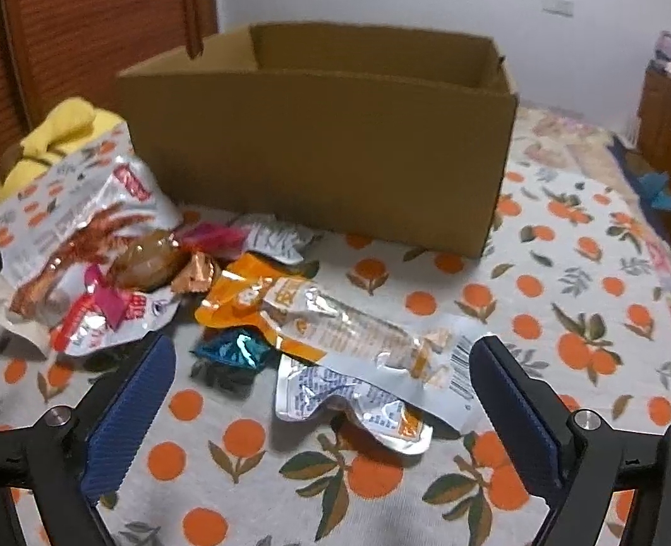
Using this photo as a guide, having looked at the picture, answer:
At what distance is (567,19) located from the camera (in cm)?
142.0

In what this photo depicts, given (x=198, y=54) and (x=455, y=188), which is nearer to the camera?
(x=455, y=188)

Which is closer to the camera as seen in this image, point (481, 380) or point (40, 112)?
point (481, 380)

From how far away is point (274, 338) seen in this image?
20.3 centimetres

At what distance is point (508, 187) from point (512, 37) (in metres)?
1.843

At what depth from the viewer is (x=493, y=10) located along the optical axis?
1.534m

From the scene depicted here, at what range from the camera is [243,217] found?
0.309 meters

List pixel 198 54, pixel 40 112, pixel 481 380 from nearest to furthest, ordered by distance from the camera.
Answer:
pixel 481 380 < pixel 198 54 < pixel 40 112

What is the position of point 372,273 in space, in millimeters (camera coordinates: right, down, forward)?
(25, 1, 264)

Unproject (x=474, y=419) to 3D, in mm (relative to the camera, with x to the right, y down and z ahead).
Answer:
(72, 77, 183)

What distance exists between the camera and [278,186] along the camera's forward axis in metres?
0.283

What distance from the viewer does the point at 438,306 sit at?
0.240m

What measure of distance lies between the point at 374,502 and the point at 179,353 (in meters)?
0.136

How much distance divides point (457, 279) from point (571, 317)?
86 millimetres

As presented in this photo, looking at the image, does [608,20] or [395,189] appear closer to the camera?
[395,189]

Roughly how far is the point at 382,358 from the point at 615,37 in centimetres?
224.8

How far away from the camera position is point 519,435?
3.20 inches

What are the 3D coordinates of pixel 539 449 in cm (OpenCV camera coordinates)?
(4.4, 4.0, 7.1)

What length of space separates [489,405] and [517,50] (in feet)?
7.036

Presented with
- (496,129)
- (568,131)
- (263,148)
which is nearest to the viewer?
(496,129)

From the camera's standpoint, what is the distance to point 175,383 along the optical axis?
200 millimetres

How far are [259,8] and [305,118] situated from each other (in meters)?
2.203

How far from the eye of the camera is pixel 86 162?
1.337 ft
